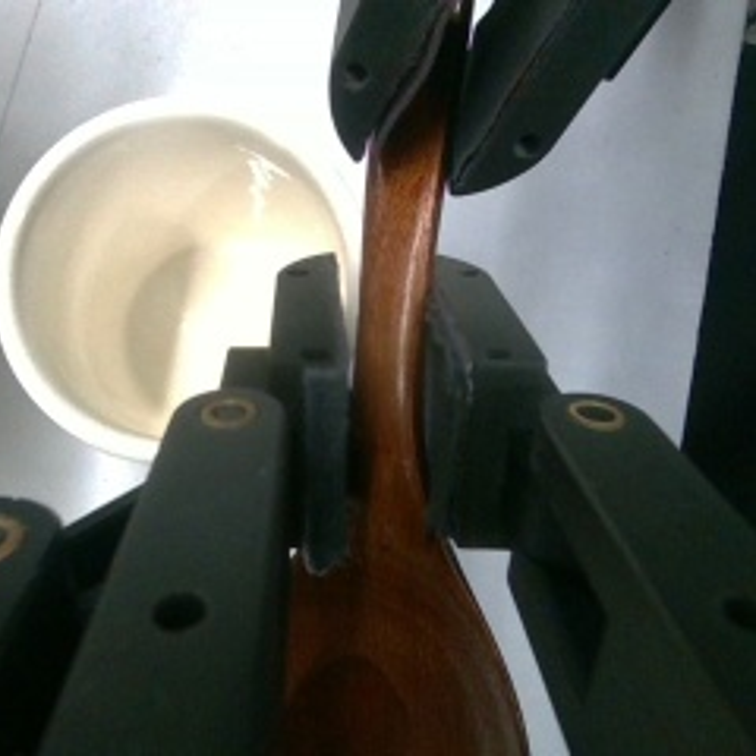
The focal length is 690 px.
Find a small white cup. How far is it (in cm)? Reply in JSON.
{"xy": [177, 200], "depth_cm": 14.9}
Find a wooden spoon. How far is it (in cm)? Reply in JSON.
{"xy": [398, 688], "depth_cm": 9.3}
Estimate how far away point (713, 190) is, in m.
0.196
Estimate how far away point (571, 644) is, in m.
0.074
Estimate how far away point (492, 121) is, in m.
0.088
